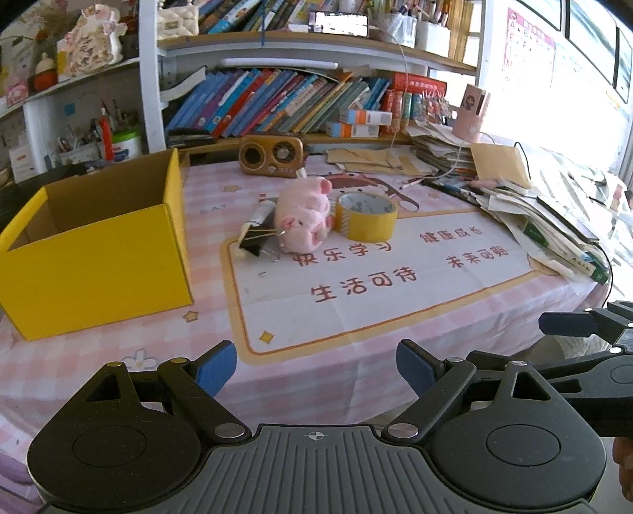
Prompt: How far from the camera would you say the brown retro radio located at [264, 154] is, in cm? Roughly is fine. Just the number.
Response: 55

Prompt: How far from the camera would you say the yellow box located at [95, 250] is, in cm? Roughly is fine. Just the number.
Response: 21

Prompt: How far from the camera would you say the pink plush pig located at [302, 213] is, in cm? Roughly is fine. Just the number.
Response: 35

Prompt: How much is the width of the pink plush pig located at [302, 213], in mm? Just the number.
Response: 70

